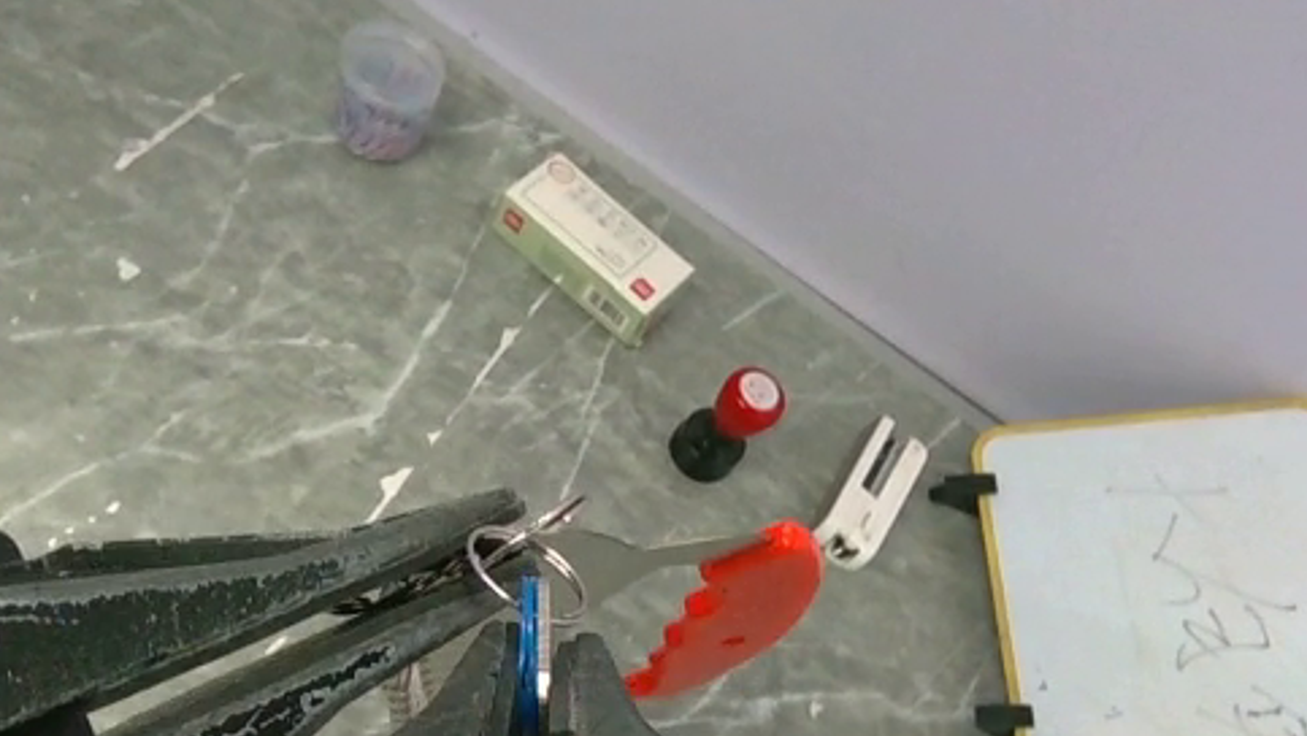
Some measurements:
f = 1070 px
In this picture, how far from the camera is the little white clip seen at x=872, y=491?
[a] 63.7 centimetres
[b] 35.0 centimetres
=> a
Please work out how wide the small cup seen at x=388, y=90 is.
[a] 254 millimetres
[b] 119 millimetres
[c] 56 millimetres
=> c
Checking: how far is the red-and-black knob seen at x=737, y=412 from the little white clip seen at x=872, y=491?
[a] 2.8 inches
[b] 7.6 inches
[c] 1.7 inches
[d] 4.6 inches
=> d
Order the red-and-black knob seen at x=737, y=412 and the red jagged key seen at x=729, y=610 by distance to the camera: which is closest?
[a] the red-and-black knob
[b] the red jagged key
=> b
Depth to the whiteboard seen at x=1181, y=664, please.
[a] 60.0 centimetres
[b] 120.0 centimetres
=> a
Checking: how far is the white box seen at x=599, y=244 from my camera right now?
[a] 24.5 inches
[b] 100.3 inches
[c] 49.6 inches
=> a
